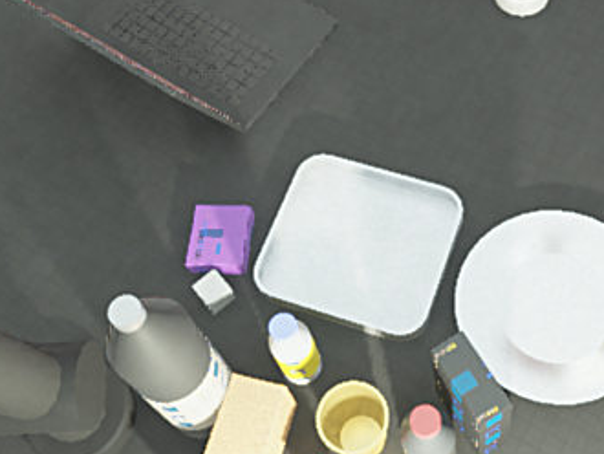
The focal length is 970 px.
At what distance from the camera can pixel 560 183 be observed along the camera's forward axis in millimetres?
1248

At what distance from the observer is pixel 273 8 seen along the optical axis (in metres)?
1.43

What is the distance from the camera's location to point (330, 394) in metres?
1.09

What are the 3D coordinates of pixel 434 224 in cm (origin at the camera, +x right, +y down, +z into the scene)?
(17.3, -0.3, 125.0)

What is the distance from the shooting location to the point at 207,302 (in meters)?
1.22

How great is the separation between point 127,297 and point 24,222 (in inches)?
18.67

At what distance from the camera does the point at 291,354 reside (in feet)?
3.62

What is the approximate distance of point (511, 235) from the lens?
1213mm

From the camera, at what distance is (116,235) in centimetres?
132.1

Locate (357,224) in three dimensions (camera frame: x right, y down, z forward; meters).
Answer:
(0.074, -0.004, 1.267)

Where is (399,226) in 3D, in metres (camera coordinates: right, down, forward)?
(0.128, -0.001, 1.257)

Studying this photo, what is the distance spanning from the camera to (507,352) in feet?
3.80

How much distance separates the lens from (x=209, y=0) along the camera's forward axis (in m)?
1.45
